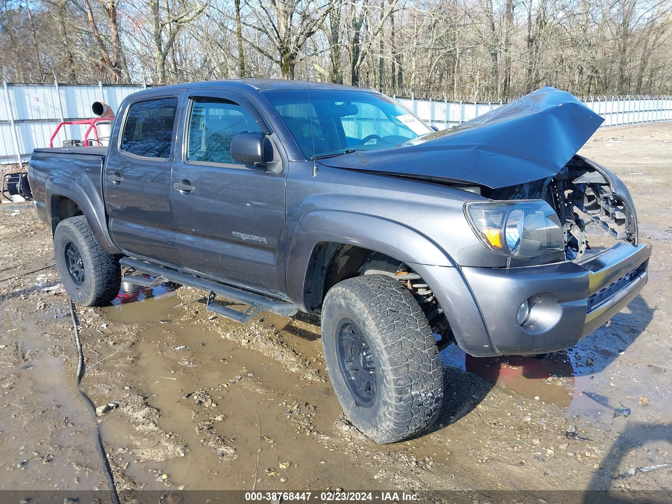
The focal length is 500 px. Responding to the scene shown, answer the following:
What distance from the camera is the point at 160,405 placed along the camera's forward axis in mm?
3209

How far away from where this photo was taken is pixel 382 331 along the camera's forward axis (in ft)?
8.18

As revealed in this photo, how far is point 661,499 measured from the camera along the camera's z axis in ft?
7.38

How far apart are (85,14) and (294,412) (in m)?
26.0

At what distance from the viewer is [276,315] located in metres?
4.61

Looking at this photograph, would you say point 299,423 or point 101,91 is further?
point 101,91

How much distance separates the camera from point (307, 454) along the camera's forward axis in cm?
267

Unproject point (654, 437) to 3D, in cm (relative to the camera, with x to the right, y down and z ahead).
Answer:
(171, 99, 270)

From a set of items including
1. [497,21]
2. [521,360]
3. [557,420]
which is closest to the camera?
[557,420]

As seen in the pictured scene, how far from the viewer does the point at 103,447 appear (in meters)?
2.81

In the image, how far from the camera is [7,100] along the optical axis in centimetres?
1415

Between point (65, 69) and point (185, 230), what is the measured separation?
24877 millimetres

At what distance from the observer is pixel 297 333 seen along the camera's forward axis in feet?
13.8

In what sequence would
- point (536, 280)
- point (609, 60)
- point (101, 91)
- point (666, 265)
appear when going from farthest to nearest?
point (609, 60)
point (101, 91)
point (666, 265)
point (536, 280)

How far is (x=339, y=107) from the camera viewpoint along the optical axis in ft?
11.7

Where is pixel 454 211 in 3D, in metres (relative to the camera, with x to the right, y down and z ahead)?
(0.55, -0.19, 2.32)

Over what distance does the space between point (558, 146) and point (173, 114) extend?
2.68 meters

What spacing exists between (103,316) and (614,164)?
13.3m

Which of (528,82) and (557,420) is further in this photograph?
(528,82)

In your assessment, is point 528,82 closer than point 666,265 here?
No

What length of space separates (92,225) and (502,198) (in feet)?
11.7

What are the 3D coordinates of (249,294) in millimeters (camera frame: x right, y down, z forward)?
(-589, 292, 3420)

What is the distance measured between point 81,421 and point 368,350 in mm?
1820
